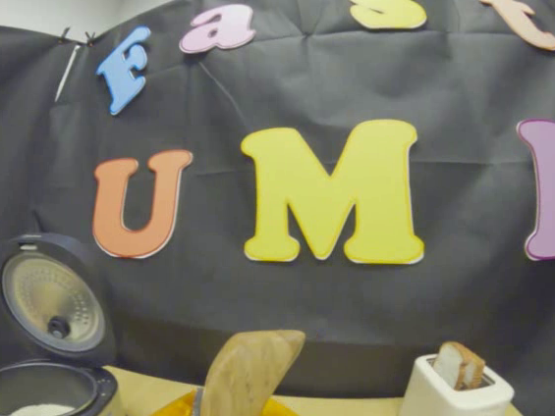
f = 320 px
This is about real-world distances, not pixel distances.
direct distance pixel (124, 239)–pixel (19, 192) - 47.2 cm.
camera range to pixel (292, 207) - 64.7 cm.
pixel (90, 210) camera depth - 82.5 cm.
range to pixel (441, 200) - 56.0 cm.
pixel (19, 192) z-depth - 81.3 cm.
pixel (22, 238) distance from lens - 35.3 cm.
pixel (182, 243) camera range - 71.2 cm.
